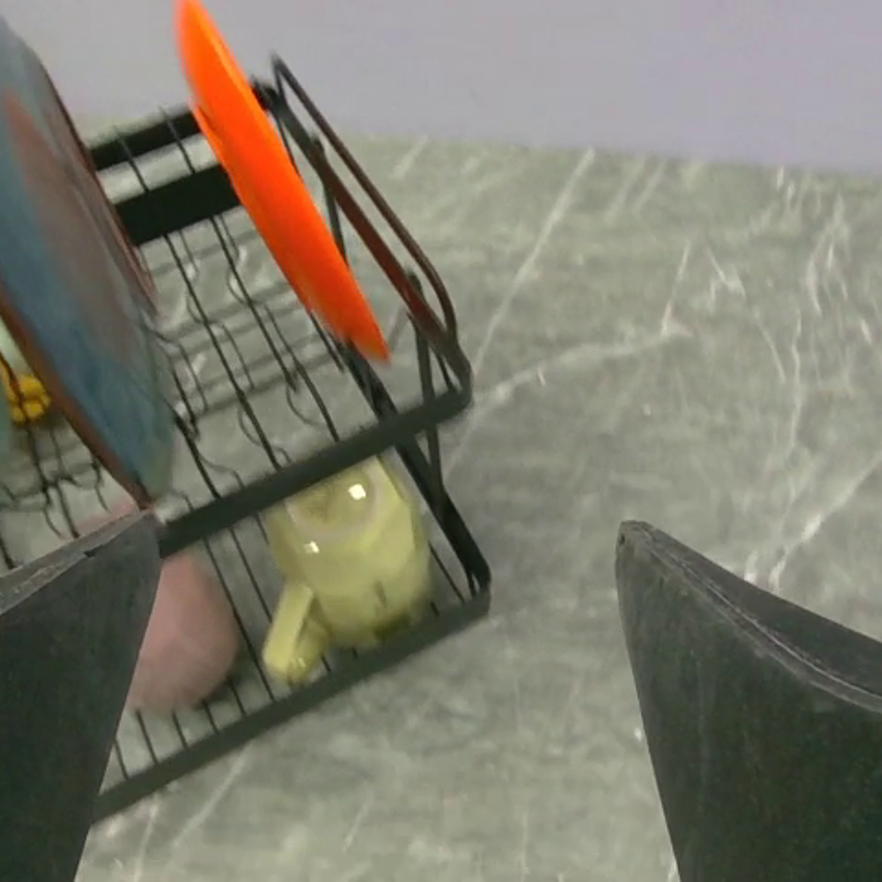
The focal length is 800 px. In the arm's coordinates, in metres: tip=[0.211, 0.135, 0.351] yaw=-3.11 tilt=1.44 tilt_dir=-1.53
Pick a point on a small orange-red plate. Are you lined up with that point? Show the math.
Small orange-red plate: pixel (234, 120)
Going straight down, the gripper lands at: (470, 807)
Gap right in the image ≈ -0.049 m
Gap up in the image ≈ 0.144 m
Image right, in the arm's axes = (cos(yaw), sin(yaw)) = (cos(-3.11), sin(-3.11)) = (-1.000, -0.032)
Image up, in the arm's axes = (-sin(yaw), cos(yaw)) = (0.032, -1.000)
Move = gap right × image right + gap up × image up = -0.049 × (-1.000, -0.032) + 0.144 × (0.032, -1.000) = (0.054, -0.142) m
New position = tip + move = (0.211, 0.135) + (0.054, -0.142) = (0.265, -0.007) m
Distance to move = √(0.054² + (-0.142)²) = 0.152 m
Lined up (within 0.02 m)? 0.152 ≥ 0.02, so no
